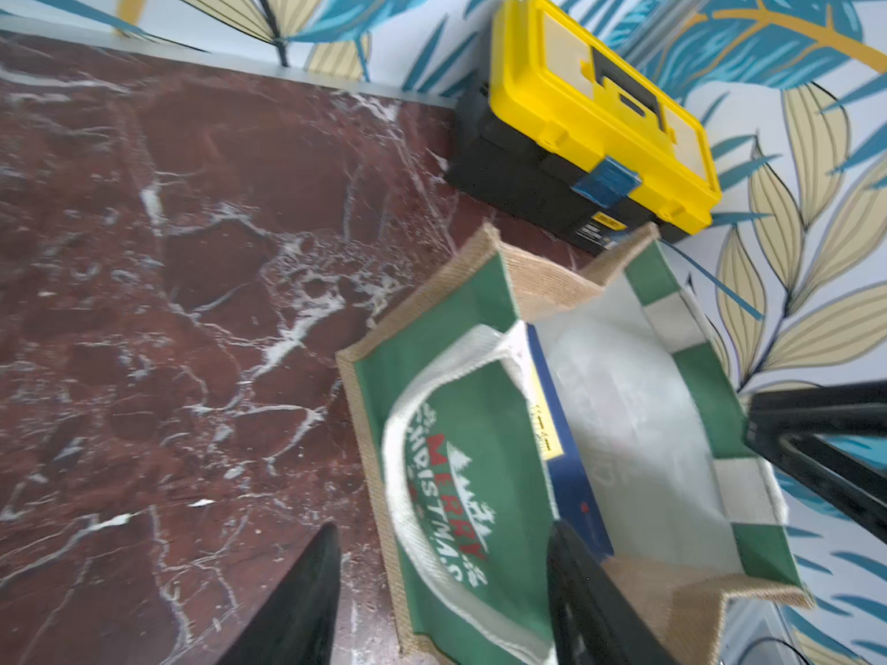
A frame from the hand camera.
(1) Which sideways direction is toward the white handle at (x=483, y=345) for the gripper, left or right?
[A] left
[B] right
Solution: [B] right
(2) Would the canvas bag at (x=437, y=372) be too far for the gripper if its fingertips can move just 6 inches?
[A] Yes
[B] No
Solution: [B] No
